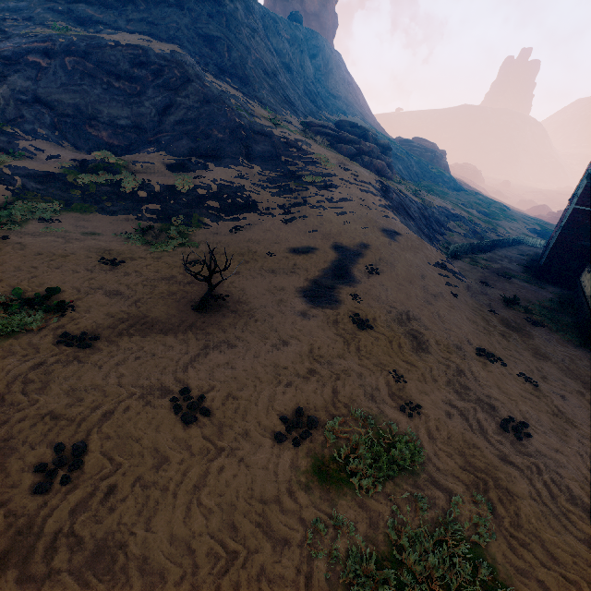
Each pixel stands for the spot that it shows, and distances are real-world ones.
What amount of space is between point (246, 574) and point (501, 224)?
5335 centimetres

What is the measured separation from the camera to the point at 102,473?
4.00 meters

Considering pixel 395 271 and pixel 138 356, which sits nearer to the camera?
pixel 138 356

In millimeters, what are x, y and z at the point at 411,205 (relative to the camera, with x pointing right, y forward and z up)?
(10663, 27188, 8284)

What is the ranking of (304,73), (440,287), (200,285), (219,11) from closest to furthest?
(200,285) < (440,287) < (219,11) < (304,73)

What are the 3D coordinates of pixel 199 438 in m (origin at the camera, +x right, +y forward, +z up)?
(-1.53, 4.72, -2.28)

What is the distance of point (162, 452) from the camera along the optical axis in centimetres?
442

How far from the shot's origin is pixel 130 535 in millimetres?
3443

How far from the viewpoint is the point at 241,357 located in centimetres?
679

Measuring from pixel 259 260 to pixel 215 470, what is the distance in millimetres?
9129

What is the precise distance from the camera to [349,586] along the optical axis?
337 centimetres

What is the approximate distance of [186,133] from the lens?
20797 millimetres

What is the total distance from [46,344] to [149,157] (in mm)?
16766

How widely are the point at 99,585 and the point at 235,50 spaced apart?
41187 mm

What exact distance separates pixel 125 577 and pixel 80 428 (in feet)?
7.39

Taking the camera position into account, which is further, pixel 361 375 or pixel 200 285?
pixel 200 285

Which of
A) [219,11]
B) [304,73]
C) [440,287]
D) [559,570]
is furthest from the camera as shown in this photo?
[304,73]

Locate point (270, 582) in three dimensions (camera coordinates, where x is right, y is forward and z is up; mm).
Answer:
(-283, 3297, -3199)

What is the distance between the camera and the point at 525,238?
41.9 metres

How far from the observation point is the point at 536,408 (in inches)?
281

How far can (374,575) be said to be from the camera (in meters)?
3.40

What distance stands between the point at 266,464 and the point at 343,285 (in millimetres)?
7809

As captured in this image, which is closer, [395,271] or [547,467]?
[547,467]
